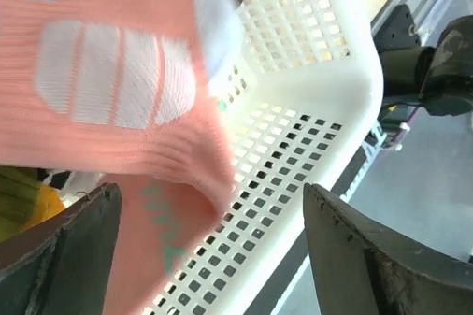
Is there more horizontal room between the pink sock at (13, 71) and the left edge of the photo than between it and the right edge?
No.
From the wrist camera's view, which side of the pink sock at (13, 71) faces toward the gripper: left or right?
Right.
